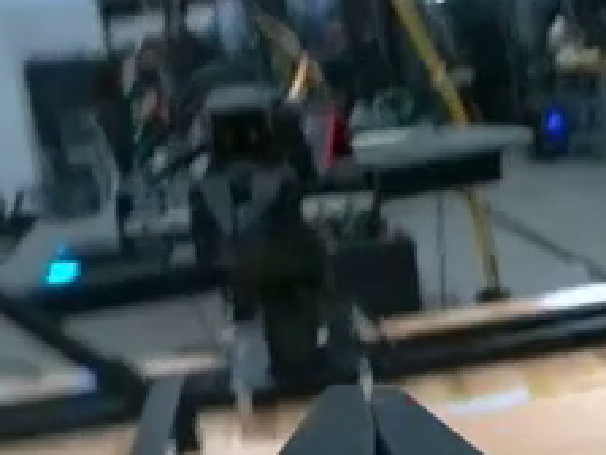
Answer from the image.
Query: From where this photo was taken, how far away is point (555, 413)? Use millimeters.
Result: It's 311 millimeters away.
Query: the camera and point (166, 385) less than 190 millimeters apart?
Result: No
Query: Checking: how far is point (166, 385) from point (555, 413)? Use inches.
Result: Around 5.4 inches, point to point.
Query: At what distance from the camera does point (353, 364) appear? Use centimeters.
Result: 76.2 centimeters.
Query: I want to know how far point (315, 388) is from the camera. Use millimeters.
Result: That's 760 millimeters.
